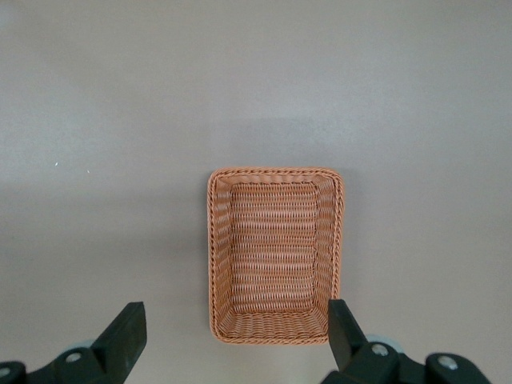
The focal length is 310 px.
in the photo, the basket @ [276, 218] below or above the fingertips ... above
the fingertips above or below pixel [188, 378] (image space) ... above
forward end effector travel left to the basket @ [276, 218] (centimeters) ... 43.8
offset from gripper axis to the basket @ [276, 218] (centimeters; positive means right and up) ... (5.1, -3.9)
